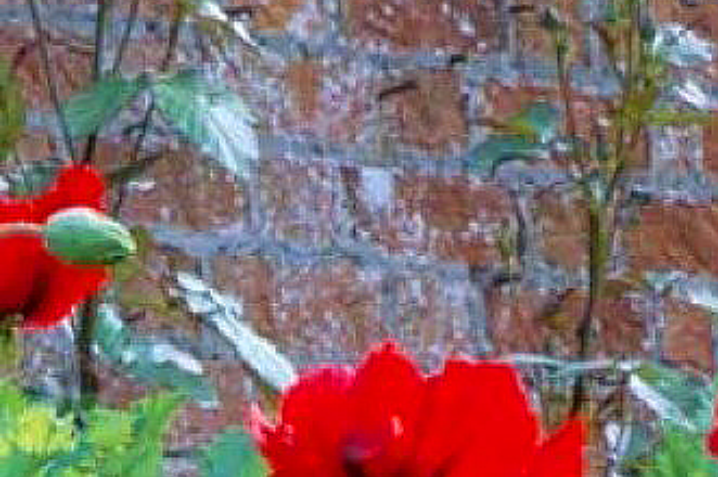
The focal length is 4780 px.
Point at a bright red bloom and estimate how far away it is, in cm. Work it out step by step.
Pixel: (417, 445)
Endpoints: (252, 432), (582, 454)
Size in the image = sqrt((582 - 252)^2 + (454 - 432)^2) = 331 px
True size ≈ 14.9 cm
Depth = focal length * true size / size in the image = 4780 * 14.9 / 331 = 215.2 cm
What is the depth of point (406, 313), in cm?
460.1
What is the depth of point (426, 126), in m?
4.608
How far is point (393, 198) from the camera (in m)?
4.593
